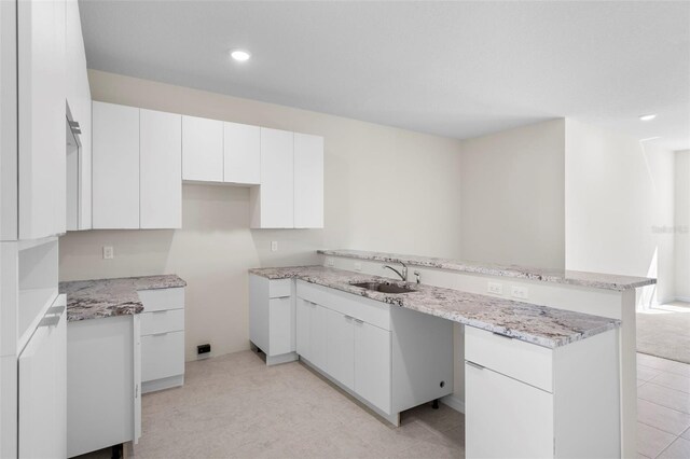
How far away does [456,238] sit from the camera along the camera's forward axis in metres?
5.80

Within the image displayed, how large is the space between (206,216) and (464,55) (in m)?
2.81

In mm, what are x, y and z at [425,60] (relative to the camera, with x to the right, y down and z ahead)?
(670, -1408, 3000)

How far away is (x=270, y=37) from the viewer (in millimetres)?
2629

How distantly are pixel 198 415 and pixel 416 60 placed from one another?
10.6 ft

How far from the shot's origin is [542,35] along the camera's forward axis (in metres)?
2.61

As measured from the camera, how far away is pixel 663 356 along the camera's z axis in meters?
3.84

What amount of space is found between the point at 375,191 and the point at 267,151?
174 centimetres

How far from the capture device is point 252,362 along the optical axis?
11.8 feet

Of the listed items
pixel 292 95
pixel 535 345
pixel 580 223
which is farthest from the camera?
pixel 580 223

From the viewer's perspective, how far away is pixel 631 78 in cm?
337

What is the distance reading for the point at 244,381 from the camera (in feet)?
10.3

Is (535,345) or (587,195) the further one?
(587,195)

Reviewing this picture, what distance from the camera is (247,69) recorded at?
317 cm

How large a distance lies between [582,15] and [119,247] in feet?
13.2

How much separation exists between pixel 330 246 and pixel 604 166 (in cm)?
406

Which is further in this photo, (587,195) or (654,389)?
(587,195)

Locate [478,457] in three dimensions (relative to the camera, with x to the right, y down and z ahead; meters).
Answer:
(0.66, 1.14, 1.79)

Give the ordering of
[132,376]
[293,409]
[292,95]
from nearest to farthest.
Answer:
[132,376] < [293,409] < [292,95]

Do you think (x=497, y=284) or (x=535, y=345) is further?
(x=497, y=284)

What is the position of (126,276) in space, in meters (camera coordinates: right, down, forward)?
(-1.99, 0.43, 3.28)

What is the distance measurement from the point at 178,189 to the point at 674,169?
838cm

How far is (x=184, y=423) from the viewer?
2488 mm
